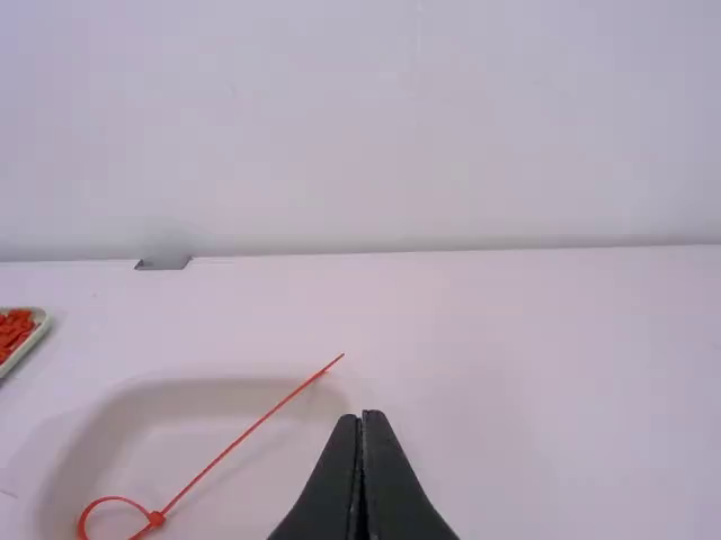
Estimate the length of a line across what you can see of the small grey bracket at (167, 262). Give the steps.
Physical size ≈ 6.6 cm
Edge pixels: (136, 264), (188, 261)
Apparent size = √((188 − 136)² + (264 − 261)²) = 52 px
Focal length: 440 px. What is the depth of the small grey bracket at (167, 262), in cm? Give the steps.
Depth = focal length × physical size ÷ apparent size = 440 × 6.6 ÷ 52 = 55.8 cm
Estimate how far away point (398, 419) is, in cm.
34.3
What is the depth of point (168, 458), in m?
0.31
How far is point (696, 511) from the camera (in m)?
0.28
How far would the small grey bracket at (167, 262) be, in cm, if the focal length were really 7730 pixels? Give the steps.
Depth = focal length × physical size ÷ apparent size = 7730 × 6.6 ÷ 52 = 981.1 cm
